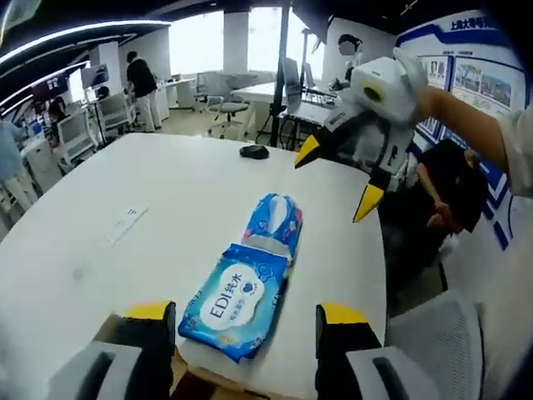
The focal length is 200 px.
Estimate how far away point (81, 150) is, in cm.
171.3
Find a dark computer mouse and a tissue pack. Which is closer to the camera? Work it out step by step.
Dark computer mouse: at (254, 151), depth ≈ 64.9 cm
Tissue pack: at (227, 316), depth ≈ 24.3 cm
Depths: 24.3 < 64.9
Closer: tissue pack
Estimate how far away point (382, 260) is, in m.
0.352
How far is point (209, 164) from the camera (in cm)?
62.0
